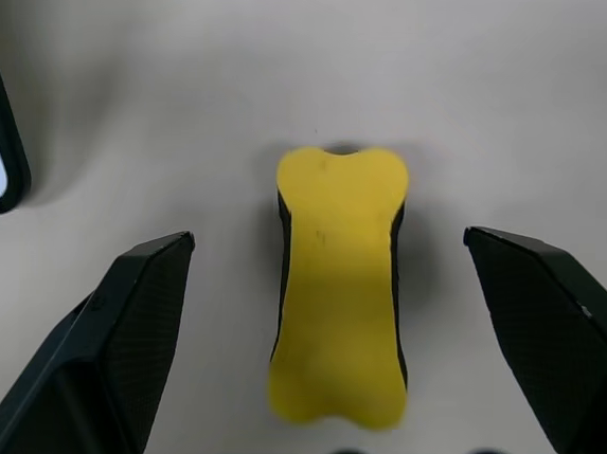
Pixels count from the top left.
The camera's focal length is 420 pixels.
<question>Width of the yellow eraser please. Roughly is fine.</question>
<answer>The real width of the yellow eraser is roughly 28 mm.</answer>
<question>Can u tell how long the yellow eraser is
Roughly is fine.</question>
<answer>Tip to tip, the yellow eraser measures about 63 mm.</answer>
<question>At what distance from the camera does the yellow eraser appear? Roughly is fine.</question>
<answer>Looking through the camera, the yellow eraser is about 98 mm away.</answer>
